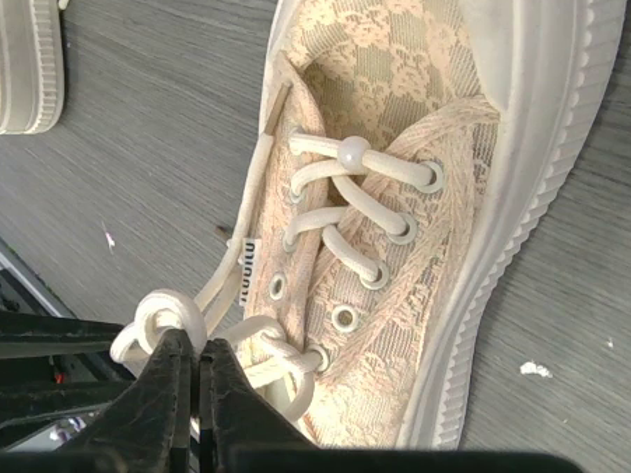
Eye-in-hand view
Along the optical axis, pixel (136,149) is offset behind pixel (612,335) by 14.5 cm.
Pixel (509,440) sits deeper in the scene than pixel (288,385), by 4.7 cm.
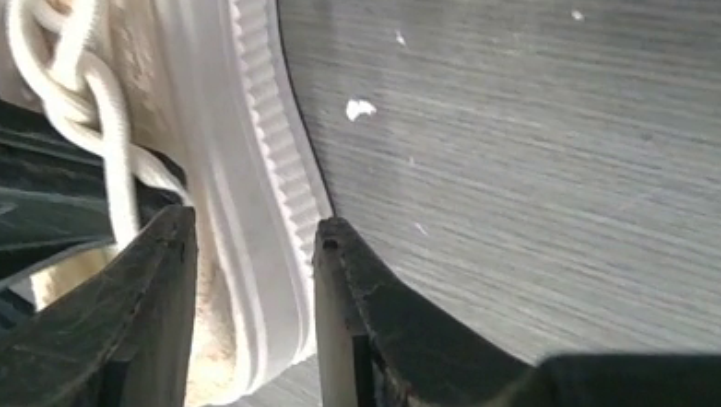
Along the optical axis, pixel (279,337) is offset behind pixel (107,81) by 6.2 cm.
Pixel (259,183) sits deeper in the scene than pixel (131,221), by 4.5 cm.
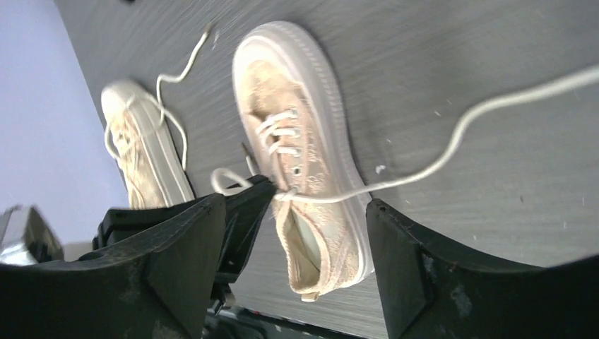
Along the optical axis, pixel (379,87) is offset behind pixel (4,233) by 9.5 cm.
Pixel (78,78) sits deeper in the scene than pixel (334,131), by 38.4 cm.
